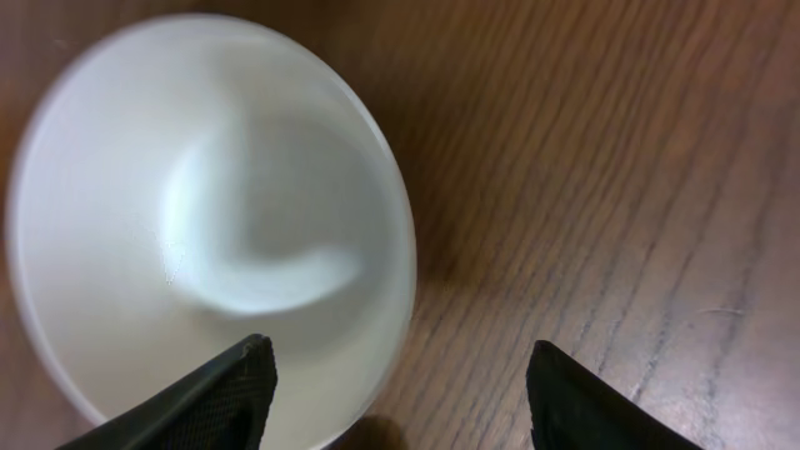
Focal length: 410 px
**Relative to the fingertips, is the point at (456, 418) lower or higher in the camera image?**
In the camera image, the point at (456, 418) appears lower than the fingertips.

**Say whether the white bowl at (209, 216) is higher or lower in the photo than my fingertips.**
In the photo, the white bowl at (209, 216) appears higher than the fingertips.

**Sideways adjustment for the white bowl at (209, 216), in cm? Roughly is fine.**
7 centimeters to the left, roughly.

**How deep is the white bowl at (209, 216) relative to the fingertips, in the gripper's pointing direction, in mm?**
The white bowl at (209, 216): 67 millimeters.

